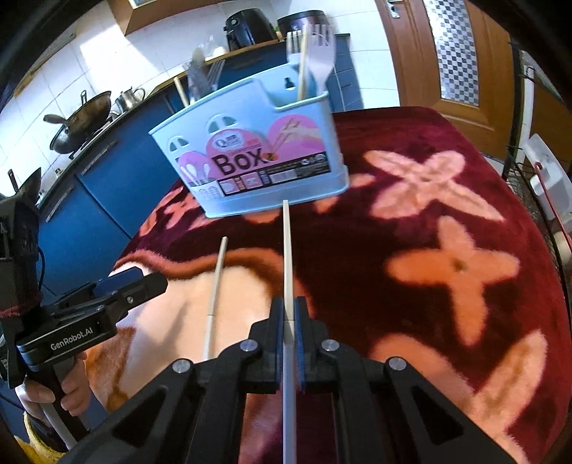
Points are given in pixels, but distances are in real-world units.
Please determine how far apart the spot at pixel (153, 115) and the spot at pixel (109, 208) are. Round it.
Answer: Straight-line distance, the spot at pixel (153, 115) to the spot at pixel (109, 208): 33 centimetres.
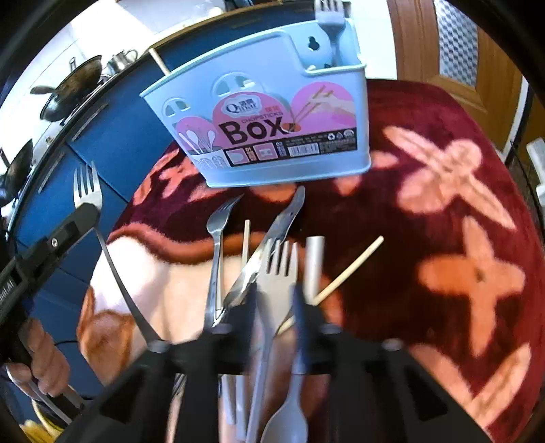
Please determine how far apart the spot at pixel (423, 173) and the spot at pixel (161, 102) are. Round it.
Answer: Straight-line distance, the spot at pixel (423, 173) to the spot at pixel (161, 102): 25 centimetres.
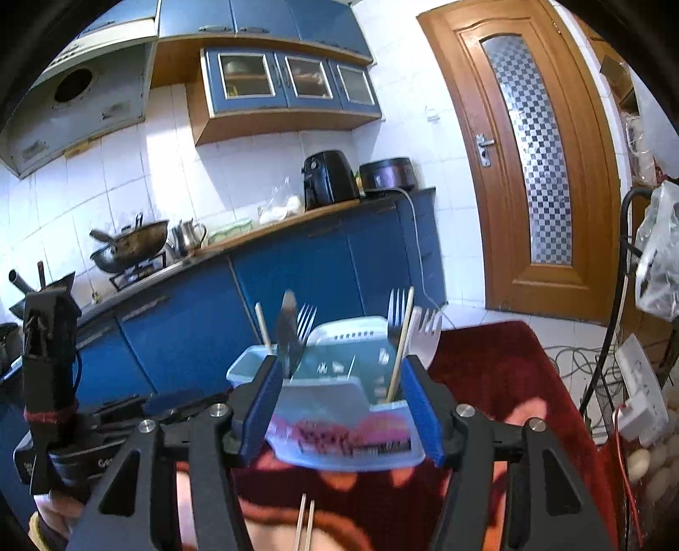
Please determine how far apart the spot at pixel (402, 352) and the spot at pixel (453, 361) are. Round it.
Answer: Straight-line distance, the spot at pixel (402, 352) to the spot at pixel (453, 361): 19 centimetres.
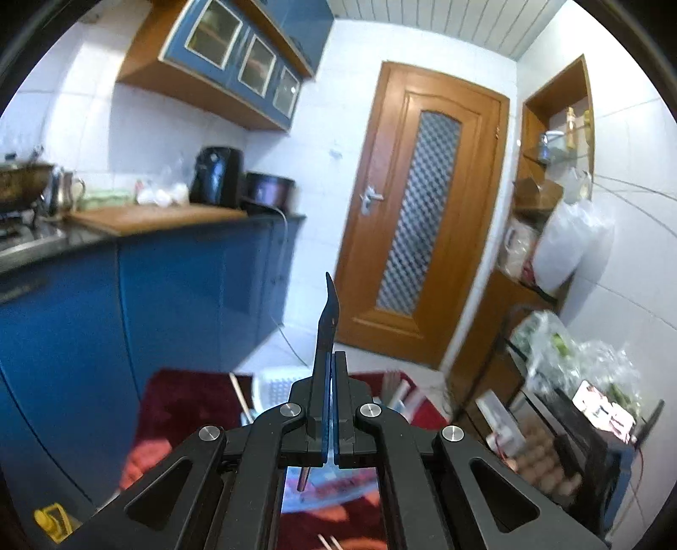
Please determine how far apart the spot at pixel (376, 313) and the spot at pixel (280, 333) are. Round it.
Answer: Straight-line distance, the spot at pixel (376, 313) to the spot at pixel (280, 333): 66 centimetres.
